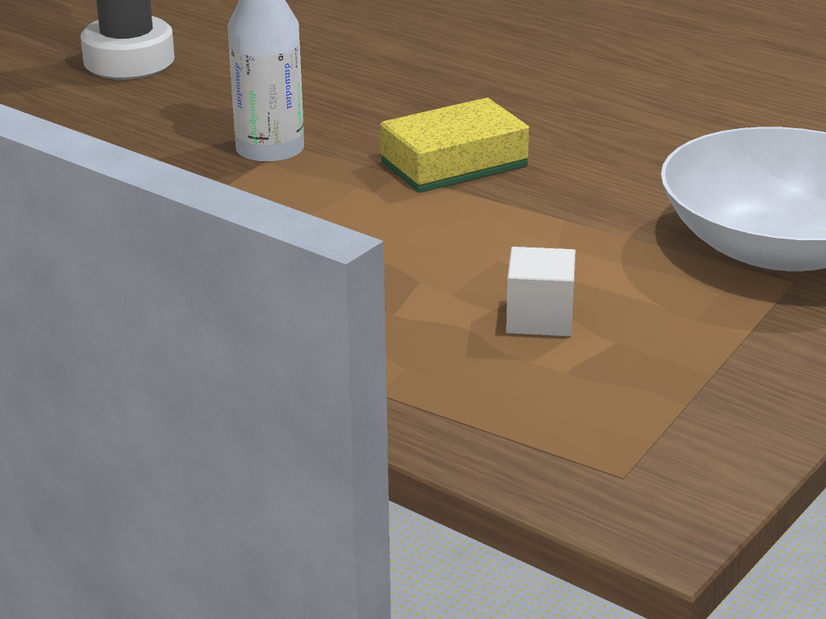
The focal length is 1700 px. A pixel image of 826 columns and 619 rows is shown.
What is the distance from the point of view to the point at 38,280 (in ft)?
2.186

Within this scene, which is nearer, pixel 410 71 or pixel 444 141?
pixel 444 141

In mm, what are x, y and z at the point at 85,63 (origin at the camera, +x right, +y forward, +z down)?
(-308, 1599, -232)

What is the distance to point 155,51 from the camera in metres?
1.581

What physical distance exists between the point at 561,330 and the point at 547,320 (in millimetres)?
13

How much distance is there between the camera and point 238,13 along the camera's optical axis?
1.382m

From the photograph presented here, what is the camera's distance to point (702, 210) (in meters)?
1.316

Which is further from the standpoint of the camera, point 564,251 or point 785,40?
point 785,40

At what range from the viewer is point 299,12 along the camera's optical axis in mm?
1732

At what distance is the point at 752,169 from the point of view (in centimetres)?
135.2

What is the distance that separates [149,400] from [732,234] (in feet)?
2.142

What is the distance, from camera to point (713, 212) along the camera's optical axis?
132.3cm

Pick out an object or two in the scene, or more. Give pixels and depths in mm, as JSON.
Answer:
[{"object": "block", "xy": [540, 291], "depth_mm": 1168}]

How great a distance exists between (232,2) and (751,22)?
0.529 metres

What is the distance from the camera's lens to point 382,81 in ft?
5.172

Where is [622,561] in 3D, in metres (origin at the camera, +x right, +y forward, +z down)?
(0.120, 0.974, 0.144)

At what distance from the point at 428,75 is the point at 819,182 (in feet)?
1.350

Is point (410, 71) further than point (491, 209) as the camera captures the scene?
Yes
